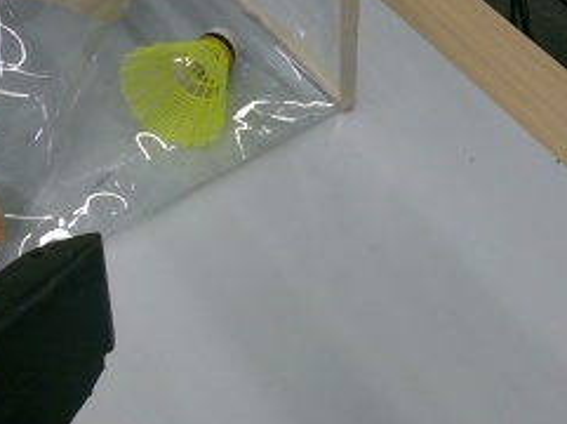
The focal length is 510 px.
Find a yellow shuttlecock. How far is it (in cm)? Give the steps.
Location: (175, 74)
Edge pixels: (121, 87), (227, 87)
Apparent size = 227 − 121 = 106 px
Physical size ≈ 6.1 cm
Distance = focal length × physical size ÷ apparent size = 510 × 6.1 ÷ 106 = 29.3 cm
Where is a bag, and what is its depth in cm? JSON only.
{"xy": [67, 74], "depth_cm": 32.4}
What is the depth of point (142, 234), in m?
0.284
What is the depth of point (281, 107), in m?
0.334
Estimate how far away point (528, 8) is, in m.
1.407
